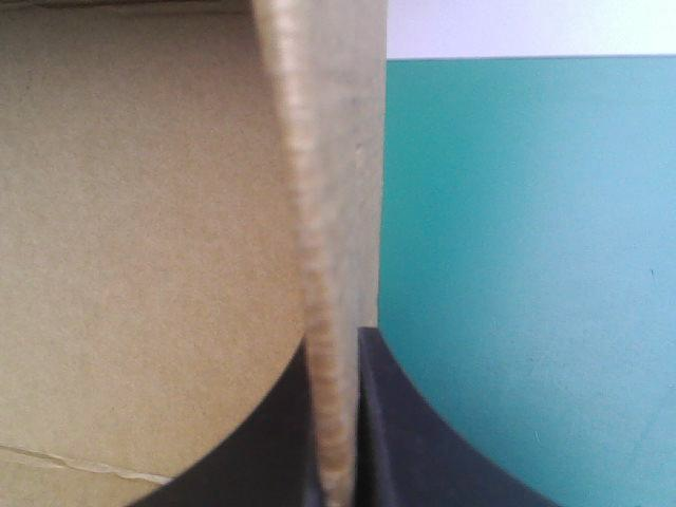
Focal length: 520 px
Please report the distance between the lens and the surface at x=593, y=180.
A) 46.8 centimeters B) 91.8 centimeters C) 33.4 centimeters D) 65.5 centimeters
A)

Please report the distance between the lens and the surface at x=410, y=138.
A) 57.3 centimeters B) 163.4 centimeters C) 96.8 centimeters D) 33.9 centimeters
A)

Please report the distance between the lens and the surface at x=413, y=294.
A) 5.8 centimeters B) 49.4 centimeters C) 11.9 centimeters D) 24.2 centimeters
B)

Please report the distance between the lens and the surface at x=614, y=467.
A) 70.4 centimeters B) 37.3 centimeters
B)

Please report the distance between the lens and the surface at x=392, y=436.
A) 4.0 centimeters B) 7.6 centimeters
B)

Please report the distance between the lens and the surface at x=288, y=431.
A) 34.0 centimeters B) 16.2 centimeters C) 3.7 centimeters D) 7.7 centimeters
D)

